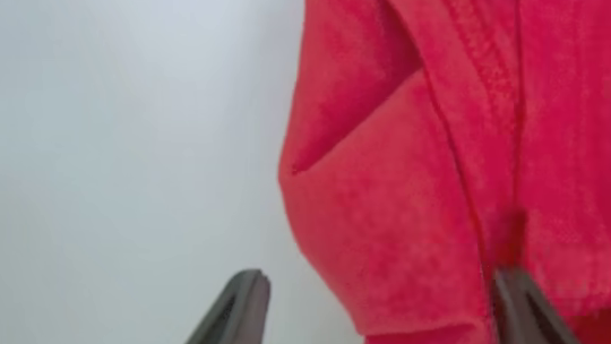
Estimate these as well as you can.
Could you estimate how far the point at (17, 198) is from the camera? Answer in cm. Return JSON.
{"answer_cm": 17.7}
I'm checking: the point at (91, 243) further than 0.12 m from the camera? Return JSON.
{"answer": true}
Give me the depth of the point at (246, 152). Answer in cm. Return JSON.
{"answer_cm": 18.2}
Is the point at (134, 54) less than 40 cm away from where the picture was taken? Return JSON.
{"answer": true}
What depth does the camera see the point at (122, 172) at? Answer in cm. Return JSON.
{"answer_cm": 18.0}
